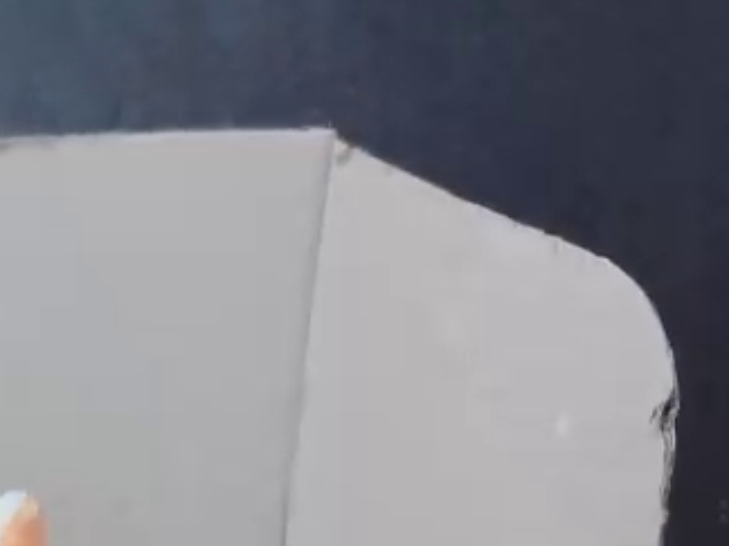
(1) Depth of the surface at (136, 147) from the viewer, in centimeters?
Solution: 23.8cm from the camera.
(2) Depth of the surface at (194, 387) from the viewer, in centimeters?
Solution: 22.4cm from the camera.
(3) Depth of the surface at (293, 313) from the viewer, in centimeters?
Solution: 21.9cm from the camera.
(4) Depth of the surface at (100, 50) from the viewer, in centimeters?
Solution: 41.9cm from the camera.
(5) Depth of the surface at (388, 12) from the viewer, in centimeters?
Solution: 38.3cm from the camera.
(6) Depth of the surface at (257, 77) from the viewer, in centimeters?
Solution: 38.9cm from the camera.
